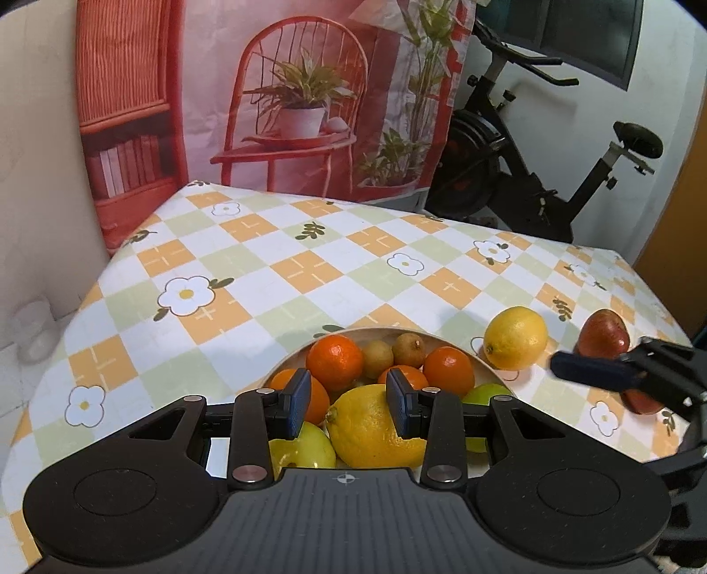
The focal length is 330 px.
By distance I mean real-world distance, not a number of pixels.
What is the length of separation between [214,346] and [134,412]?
0.084 metres

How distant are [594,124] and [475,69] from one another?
57.0cm

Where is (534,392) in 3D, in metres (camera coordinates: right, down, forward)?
(0.168, 0.084, 0.254)

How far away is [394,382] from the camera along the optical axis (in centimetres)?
13.3

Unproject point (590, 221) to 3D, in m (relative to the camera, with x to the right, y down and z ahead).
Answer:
(1.099, -0.350, 1.170)

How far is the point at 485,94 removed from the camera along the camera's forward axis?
105.6 centimetres

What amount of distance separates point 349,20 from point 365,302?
0.764 metres

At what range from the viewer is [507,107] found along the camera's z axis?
123.1 cm

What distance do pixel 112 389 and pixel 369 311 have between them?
0.756 ft

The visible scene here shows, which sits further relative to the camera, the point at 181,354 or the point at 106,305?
the point at 106,305

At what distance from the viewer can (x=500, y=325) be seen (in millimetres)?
250

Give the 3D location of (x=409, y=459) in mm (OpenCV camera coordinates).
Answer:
(30, 77, 142)

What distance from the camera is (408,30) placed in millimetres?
738

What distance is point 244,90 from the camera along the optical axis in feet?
1.927

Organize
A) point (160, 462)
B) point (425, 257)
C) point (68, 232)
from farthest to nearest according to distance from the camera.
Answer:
point (68, 232), point (425, 257), point (160, 462)

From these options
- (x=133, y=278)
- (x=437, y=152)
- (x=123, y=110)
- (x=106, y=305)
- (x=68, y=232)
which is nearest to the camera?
(x=106, y=305)

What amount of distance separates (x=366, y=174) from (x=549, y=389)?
926 millimetres

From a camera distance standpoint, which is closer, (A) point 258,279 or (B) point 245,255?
(A) point 258,279

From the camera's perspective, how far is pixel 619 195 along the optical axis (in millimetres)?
1015

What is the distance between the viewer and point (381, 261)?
14.41 inches

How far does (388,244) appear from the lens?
398 mm

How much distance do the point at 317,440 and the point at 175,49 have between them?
67.0cm
